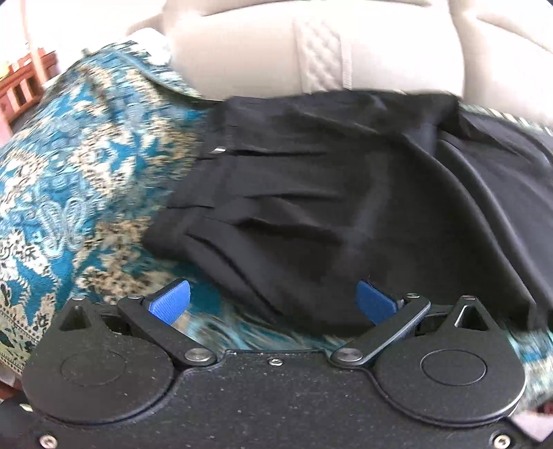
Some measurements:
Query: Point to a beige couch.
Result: (258, 51)
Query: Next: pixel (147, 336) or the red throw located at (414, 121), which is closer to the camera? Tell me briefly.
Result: I don't see a red throw.
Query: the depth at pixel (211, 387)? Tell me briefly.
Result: I'd say 48 millimeters.
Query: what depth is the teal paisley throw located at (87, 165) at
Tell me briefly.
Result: Depth: 285 millimeters.
